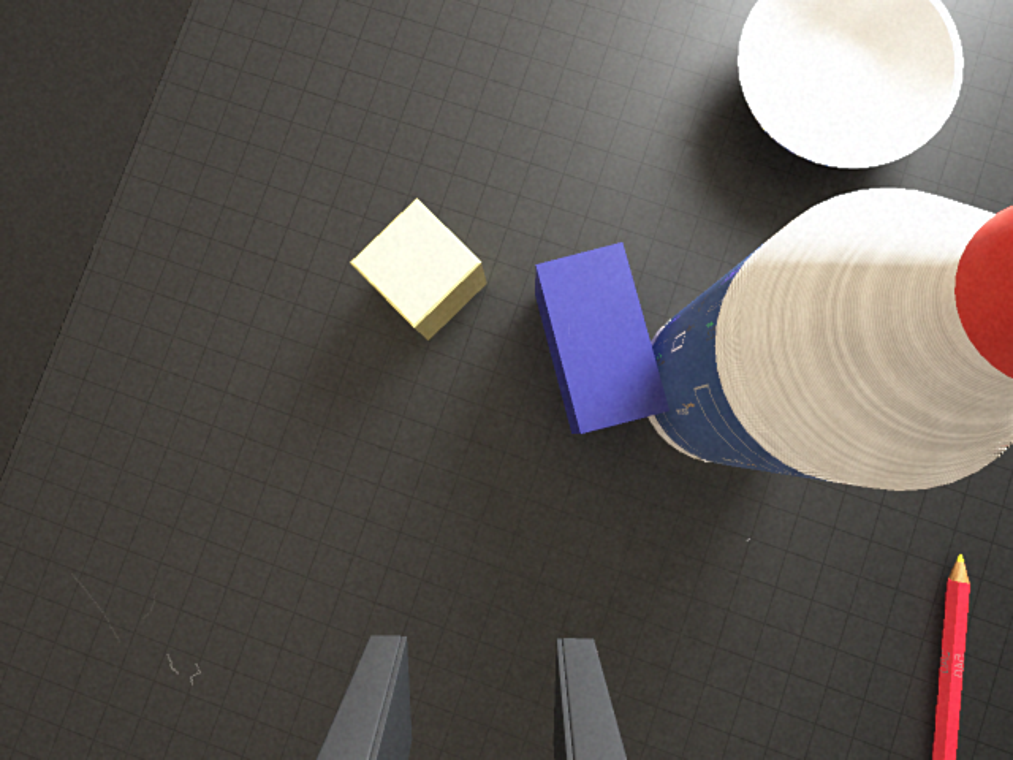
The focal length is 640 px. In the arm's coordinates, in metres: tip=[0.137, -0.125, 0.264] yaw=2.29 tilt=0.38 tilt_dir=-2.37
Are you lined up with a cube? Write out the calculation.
Cube: pixel (421, 269)
Spot straight below the gripper: (511, 531)
Offset right in the image ~ -0.034 m
Offset up in the image ~ 0.103 m
Image right, in the arm's axes = (cos(yaw), sin(yaw)) = (cos(2.29), sin(2.29)) = (-0.659, 0.752)
Image up, in the arm's axes = (-sin(yaw), cos(yaw)) = (-0.752, -0.659)
Move = offset right * image right + offset up * image up = -0.034 * (-0.659, 0.752) + 0.103 * (-0.752, -0.659) = (-0.055, -0.093) m
Target = tip + move = (0.137, -0.125) + (-0.055, -0.093) = (0.082, -0.218) m
Distance to move = sqrt((-0.055)**2 + (-0.093)**2) = 0.108 m
Lined up (within 0.02 m)? 0.108 >= 0.02, so no
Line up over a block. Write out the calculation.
Block: pixel (599, 339)
Spot straight below the gripper: (511, 531)
Offset right in the image ~ 0.032 m
Offset up in the image ~ 0.074 m
Image right, in the arm's axes = (cos(yaw), sin(yaw)) = (cos(2.29), sin(2.29)) = (-0.659, 0.752)
Image up, in the arm's axes = (-sin(yaw), cos(yaw)) = (-0.752, -0.659)
Move = offset right * image right + offset up * image up = 0.032 * (-0.659, 0.752) + 0.074 * (-0.752, -0.659) = (-0.077, -0.025) m
Target = tip + move = (0.137, -0.125) + (-0.077, -0.025) = (0.060, -0.150) m
Distance to move = sqrt((-0.077)**2 + (-0.025)**2) = 0.081 m
Already lined up (within 0.02 m)? 0.081 >= 0.02, so no
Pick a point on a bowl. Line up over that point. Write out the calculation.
Bowl: pixel (850, 76)
Spot straight below the gripper: (511, 531)
Offset right in the image ~ 0.146 m
Offset up in the image ~ 0.197 m
Image right, in the arm's axes = (cos(yaw), sin(yaw)) = (cos(2.29), sin(2.29)) = (-0.659, 0.752)
Image up, in the arm's axes = (-sin(yaw), cos(yaw)) = (-0.752, -0.659)
Move = offset right * image right + offset up * image up = 0.146 * (-0.659, 0.752) + 0.197 * (-0.752, -0.659) = (-0.244, -0.020) m
Target = tip + move = (0.137, -0.125) + (-0.244, -0.020) = (-0.107, -0.145) m
Distance to move = sqrt((-0.244)**2 + (-0.020)**2) = 0.245 m
Already lined up (within 0.02 m)? 0.245 >= 0.02, so no
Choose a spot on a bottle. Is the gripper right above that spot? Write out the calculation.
Bottle: pixel (852, 347)
Spot straight below the gripper: (511, 531)
Offset right in the image ~ 0.068 m
Offset up in the image ~ 0.058 m
Image right, in the arm's axes = (cos(yaw), sin(yaw)) = (cos(2.29), sin(2.29)) = (-0.659, 0.752)
Image up, in the arm's axes = (-sin(yaw), cos(yaw)) = (-0.752, -0.659)
Move = offset right * image right + offset up * image up = 0.068 * (-0.659, 0.752) + 0.058 * (-0.752, -0.659) = (-0.088, 0.013) m
Target = tip + move = (0.137, -0.125) + (-0.088, 0.013) = (0.049, -0.112) m
Distance to move = sqrt((-0.088)**2 + 0.013**2) = 0.089 m
Lined up (within 0.02 m)? 0.089 >= 0.02, so no
